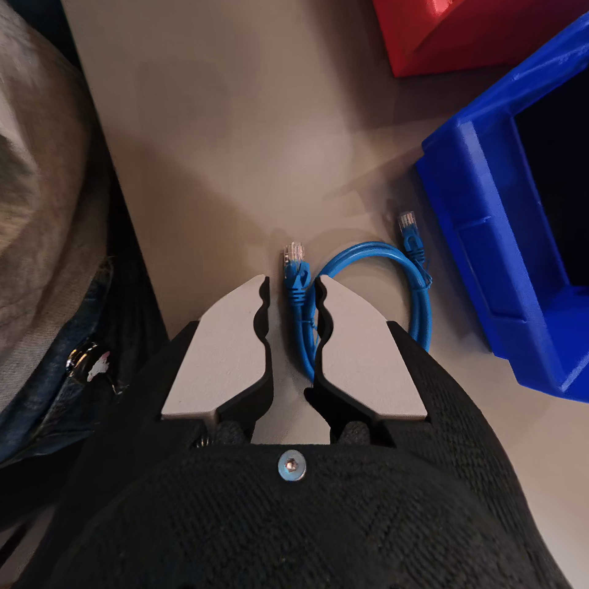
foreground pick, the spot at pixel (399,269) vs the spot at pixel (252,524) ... the spot at pixel (252,524)
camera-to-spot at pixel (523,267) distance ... 164 millimeters
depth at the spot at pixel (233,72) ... 153 millimeters
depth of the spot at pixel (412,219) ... 187 millimeters
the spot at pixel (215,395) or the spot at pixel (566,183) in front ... the spot at pixel (215,395)
